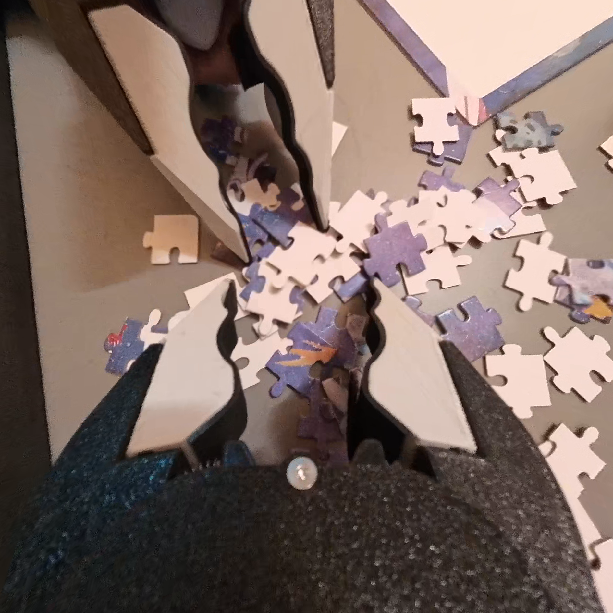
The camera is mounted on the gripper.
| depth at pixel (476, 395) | 7.1 cm. |
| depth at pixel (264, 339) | 14.9 cm. |
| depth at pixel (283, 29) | 10.0 cm. |
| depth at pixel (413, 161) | 16.7 cm. |
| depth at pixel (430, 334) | 9.3 cm. |
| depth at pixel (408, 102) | 17.4 cm. |
